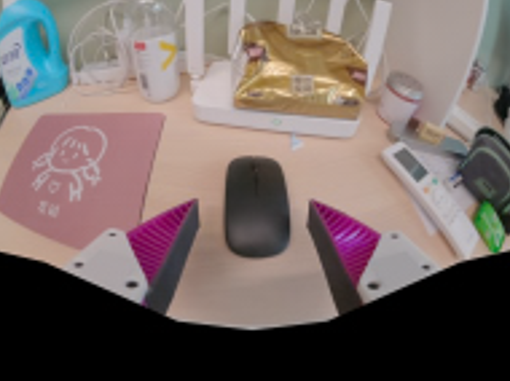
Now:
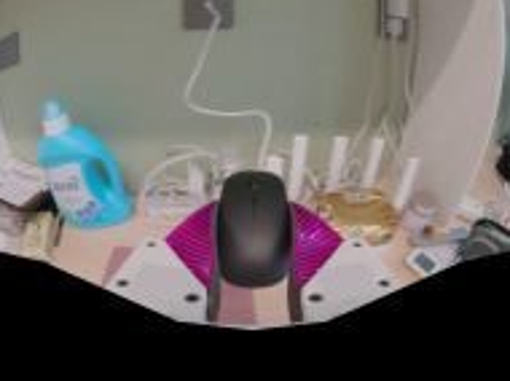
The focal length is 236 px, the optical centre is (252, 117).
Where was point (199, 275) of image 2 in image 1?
on the gripper
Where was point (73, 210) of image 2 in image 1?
[14, 84]
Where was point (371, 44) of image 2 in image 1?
out of view
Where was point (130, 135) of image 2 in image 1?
[75, 1]
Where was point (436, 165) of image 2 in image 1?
[421, 44]
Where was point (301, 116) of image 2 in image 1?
out of view
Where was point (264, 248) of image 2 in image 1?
moved
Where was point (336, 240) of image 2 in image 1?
on the gripper
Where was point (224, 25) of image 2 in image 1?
out of view
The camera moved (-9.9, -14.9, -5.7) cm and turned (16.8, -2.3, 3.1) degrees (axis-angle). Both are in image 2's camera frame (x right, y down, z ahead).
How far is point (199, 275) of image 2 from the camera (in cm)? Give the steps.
Same point in image 1: it moves with the camera, so can't triangulate
Estimated depth ≈ 7.6 cm
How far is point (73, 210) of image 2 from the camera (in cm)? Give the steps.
Same point in image 1: (14, 84)
Lens distortion: too large to triangulate
Estimated depth ≈ 34.2 cm
